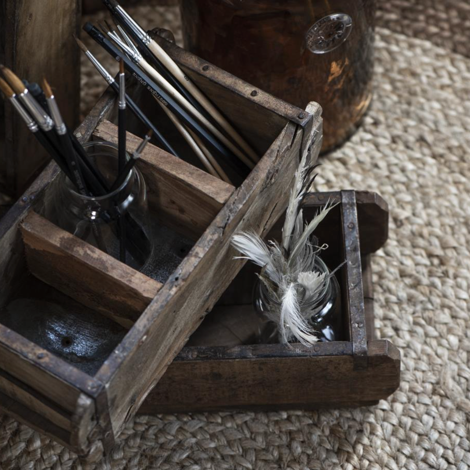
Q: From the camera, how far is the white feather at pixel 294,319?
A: ~40.6 inches.
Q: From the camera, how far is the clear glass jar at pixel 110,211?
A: ~39.5 inches.
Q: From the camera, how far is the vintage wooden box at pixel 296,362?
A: ~41.6 inches.
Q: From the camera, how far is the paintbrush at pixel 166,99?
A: ~41.2 inches.
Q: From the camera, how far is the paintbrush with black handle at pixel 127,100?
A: ~41.4 inches.
